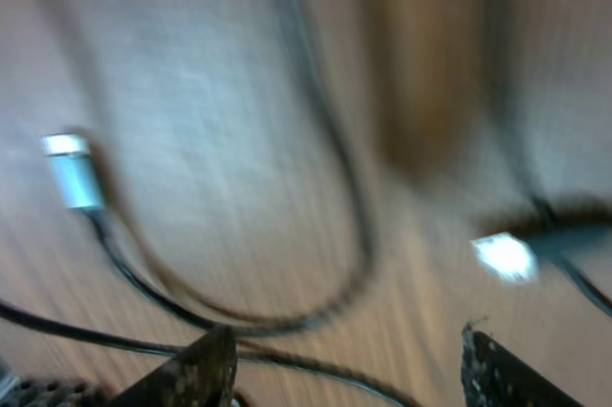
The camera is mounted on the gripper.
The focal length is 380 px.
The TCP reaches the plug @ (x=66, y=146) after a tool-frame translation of 10.5 centimetres left, 3.3 centimetres up and 6.5 centimetres forward.
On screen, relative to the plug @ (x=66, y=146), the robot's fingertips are lower.
